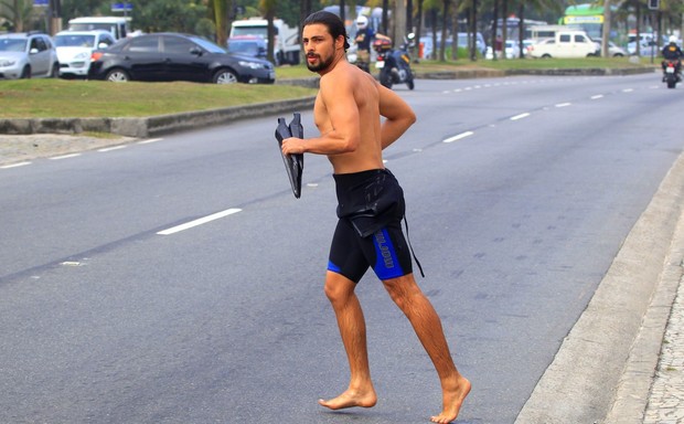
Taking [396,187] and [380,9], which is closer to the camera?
[396,187]

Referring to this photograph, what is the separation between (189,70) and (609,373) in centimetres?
2429

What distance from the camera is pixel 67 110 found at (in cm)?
2094

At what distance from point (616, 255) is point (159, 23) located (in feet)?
181

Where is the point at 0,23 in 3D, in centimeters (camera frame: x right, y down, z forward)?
(-2034, -1121, 7525)

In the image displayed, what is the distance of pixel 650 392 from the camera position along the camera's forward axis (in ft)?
19.4

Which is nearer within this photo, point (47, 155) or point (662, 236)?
point (662, 236)

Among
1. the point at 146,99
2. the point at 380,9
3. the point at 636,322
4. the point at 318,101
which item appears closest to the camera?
the point at 318,101

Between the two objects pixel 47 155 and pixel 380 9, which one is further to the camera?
pixel 380 9

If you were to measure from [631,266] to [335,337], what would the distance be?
335cm

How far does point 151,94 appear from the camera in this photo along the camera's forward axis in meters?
24.0

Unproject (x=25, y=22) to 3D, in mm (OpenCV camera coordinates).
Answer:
(-17439, -10439, 69688)

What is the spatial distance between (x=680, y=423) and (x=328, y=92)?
6.76ft

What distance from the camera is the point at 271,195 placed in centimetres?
1291

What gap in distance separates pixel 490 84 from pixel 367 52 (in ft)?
24.0

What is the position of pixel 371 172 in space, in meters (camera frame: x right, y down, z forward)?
(0.13, -0.17, 5.44)

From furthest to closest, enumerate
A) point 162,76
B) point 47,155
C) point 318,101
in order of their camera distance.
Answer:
point 162,76
point 47,155
point 318,101

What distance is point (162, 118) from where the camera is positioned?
66.0ft

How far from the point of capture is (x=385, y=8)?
2092 inches

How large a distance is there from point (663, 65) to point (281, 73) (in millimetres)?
12224

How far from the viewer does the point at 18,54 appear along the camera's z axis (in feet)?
112

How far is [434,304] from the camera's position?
8.03 metres

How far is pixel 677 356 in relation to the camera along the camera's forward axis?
6.52m
